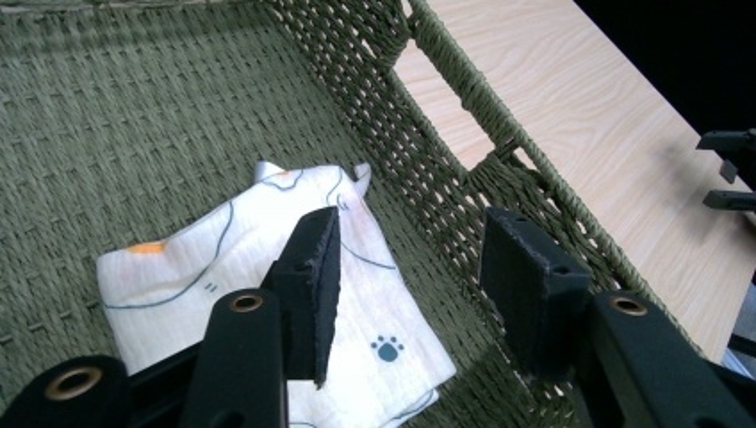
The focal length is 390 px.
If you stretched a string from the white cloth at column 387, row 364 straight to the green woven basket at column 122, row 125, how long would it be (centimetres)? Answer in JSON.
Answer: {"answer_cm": 21}
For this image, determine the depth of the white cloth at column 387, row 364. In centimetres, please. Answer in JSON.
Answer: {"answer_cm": 21}
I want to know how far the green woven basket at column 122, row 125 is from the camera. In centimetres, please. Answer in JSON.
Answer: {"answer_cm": 23}
